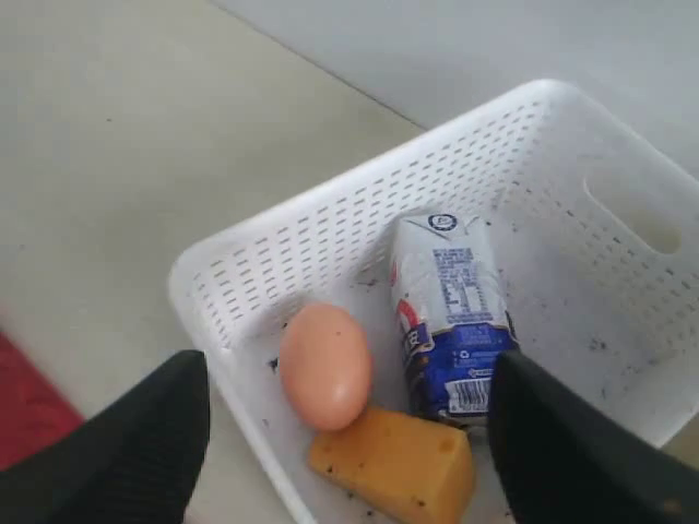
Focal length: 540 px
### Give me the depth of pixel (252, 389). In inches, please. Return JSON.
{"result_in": 10.1}

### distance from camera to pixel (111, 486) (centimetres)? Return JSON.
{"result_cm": 7.3}

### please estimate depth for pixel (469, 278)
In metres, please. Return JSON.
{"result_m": 0.245}

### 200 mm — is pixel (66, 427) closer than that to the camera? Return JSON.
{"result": false}

